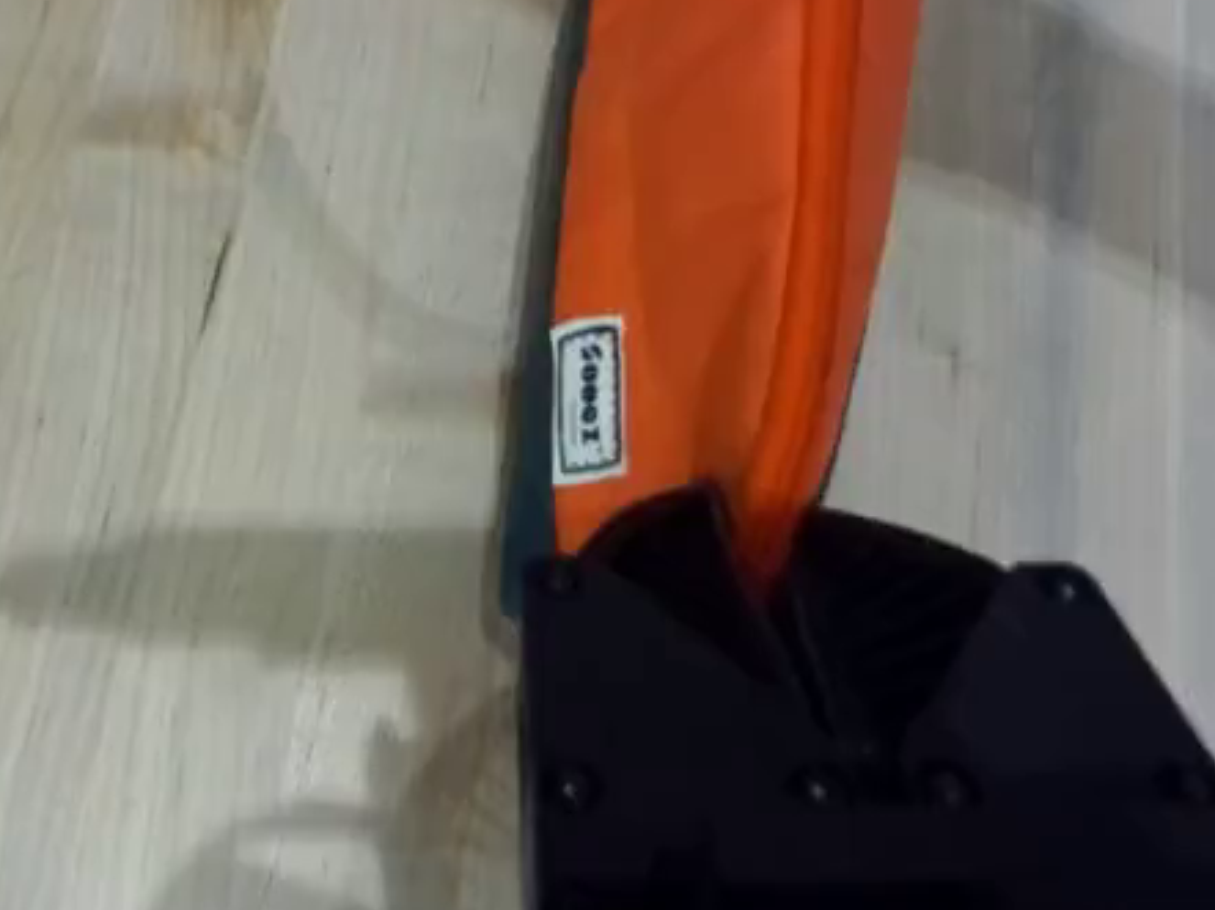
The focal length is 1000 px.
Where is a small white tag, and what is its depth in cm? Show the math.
Pixel: (586, 339)
Edges: (589, 320), (589, 482)
Span in pixels = 482 - 320 = 162 px
True span ~ 3.7 cm
Distance = focal length * true span / span in pixels = 1000 * 3.7 / 162 = 22.8 cm
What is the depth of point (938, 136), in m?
0.308
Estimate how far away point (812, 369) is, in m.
0.189
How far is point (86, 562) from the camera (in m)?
0.250
